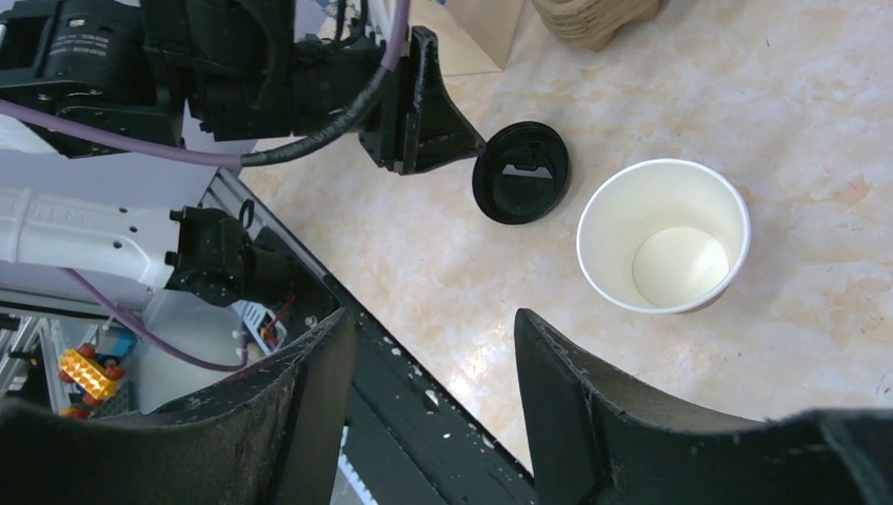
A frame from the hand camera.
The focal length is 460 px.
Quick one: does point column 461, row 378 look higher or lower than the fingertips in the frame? Lower.
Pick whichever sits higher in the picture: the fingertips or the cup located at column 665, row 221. The cup located at column 665, row 221.
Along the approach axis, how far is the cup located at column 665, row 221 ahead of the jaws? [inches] 5.7 in.
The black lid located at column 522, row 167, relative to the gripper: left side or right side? Right.
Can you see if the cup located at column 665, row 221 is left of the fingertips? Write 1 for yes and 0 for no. 0
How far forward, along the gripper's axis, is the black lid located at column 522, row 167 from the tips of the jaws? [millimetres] 239 mm.
